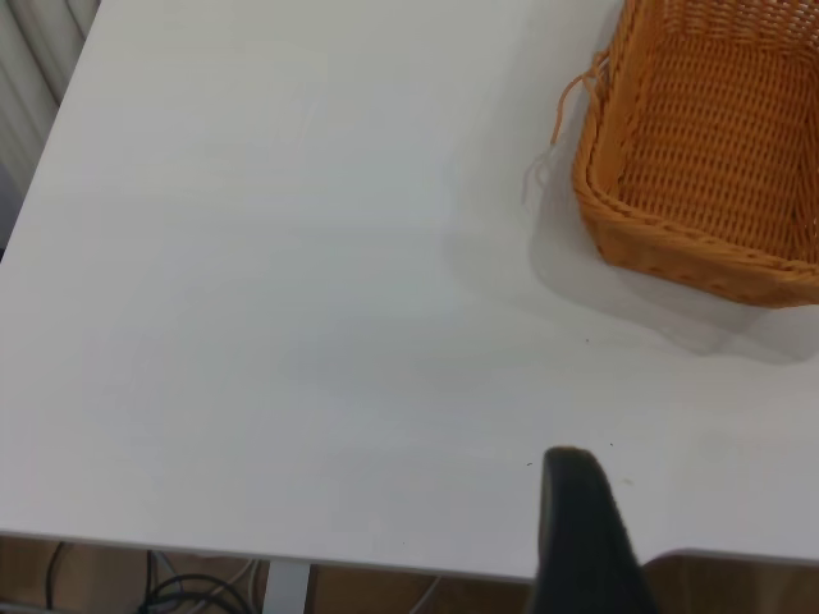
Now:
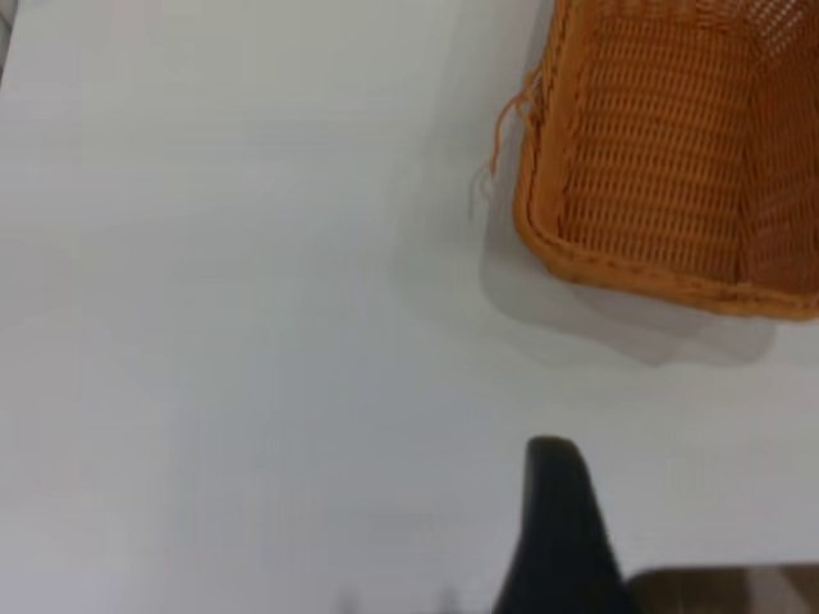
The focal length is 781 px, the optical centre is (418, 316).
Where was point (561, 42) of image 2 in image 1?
[629, 30]
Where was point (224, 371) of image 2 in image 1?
[270, 314]
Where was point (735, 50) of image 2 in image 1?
[794, 74]
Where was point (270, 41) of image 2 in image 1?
[347, 28]
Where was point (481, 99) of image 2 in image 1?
[544, 94]
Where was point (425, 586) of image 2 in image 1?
[450, 539]
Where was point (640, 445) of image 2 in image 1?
[682, 427]
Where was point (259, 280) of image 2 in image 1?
[313, 235]
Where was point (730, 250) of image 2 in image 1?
[782, 252]
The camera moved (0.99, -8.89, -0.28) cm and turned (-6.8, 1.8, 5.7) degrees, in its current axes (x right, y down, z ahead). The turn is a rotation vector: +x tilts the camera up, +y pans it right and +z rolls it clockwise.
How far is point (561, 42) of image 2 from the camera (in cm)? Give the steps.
Same point in image 1: (629, 30)
Lens distortion: small
Corrected for the turn = (629, 30) rotated by (6.8, -1.8, -5.7) degrees = (578, -97)
Parallax in y = -97 - 42 = -139 px
Pixels from centre = -97 - 316 = -413 px
Depth = (focal length · move down - pixels from centre · move ahead) / parallax = (781 · (-8.89) - (-413) · (-0.28)) / (-139) = (-6943.09 - 115.64) / (-139) = -7058.73 / (-139) = 50.8 cm
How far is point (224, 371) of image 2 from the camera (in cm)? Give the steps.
Same point in image 1: (270, 314)
Lens distortion: small
Corrected for the turn = (270, 314) rotated by (6.8, -1.8, -5.7) degrees = (239, 237)
Parallax in y = 237 - 371 = -134 px
Pixels from centre = 237 - 316 = -79 px
Depth = (focal length · move down - pixels from centre · move ahead) / parallax = (781 · (-8.89) - (-79) · (-0.28)) / (-134) = (-6943.09 - 22.12) / (-134) = -6965.21 / (-134) = 52.0 cm
